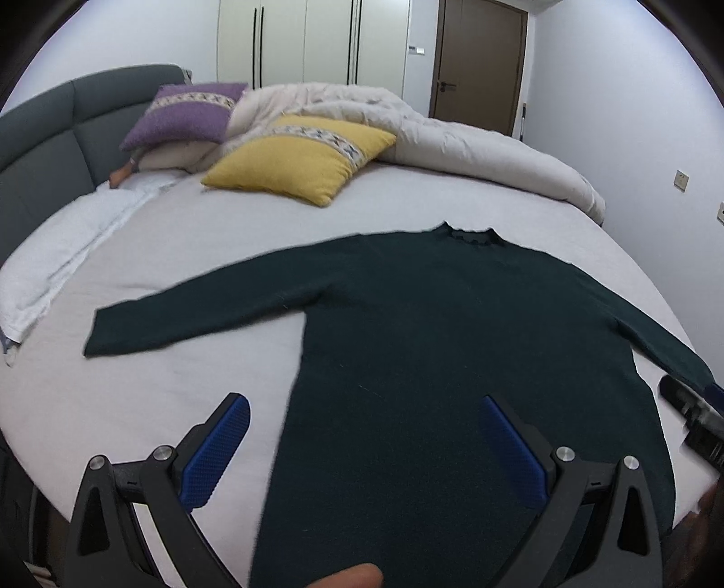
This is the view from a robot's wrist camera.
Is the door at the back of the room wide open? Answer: No, the door looks closed.
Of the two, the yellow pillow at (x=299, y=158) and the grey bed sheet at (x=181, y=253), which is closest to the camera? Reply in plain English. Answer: The nearer to the camera, of the yellow pillow at (x=299, y=158) and the grey bed sheet at (x=181, y=253), is the grey bed sheet.
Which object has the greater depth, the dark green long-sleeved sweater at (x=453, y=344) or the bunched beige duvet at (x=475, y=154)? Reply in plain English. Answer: Seen from the camera, of the dark green long-sleeved sweater at (x=453, y=344) and the bunched beige duvet at (x=475, y=154) the further one is the bunched beige duvet.
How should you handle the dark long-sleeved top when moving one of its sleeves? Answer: Pinch the sleeve gently near the cuff and move it slowly so the fabric doesn't stretch or bunch up.
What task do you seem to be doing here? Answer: I seem to be laying out or folding a piece of clothing on a bed.
